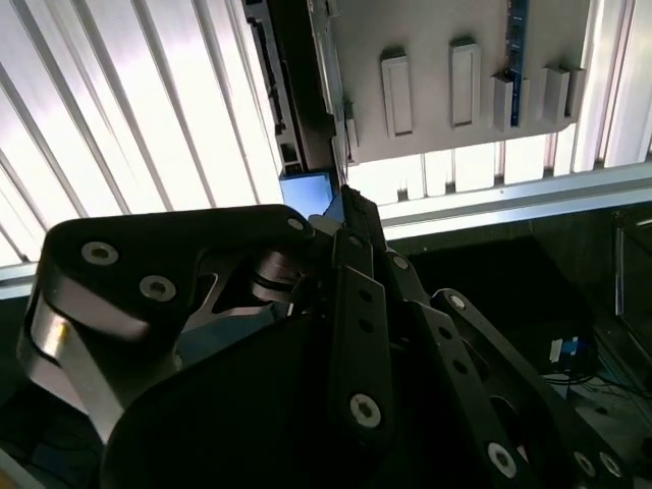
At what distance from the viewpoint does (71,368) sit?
0.074m

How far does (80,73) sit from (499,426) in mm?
338

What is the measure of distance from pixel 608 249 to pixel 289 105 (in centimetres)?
147.8

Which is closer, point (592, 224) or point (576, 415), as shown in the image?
point (576, 415)

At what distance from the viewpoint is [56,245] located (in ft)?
0.234

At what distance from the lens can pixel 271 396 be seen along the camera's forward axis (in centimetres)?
6.8

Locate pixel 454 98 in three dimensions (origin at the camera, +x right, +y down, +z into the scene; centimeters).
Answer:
(9.1, -10.1, 28.1)

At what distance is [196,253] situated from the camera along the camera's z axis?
0.087m

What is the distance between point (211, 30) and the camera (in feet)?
0.897

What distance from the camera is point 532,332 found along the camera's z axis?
3.349 feet

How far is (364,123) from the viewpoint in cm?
29.7

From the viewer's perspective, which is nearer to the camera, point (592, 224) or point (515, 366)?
point (515, 366)

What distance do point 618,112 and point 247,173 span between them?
0.947 ft

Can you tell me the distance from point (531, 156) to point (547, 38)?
0.087 metres

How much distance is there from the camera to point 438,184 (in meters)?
0.334

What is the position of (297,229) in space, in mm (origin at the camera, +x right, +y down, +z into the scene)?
(-7, -3, 111)

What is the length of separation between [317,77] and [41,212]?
324mm

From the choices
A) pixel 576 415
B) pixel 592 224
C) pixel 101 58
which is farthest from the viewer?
pixel 592 224

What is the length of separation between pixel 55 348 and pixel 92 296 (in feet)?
0.061

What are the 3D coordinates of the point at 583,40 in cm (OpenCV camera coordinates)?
(17.2, -13.5, 26.6)

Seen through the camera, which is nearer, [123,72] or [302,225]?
[302,225]

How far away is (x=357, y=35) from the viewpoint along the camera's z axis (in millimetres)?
264

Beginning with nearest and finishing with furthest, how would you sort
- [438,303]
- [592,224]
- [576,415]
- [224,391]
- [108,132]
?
[224,391] < [576,415] < [438,303] < [108,132] < [592,224]
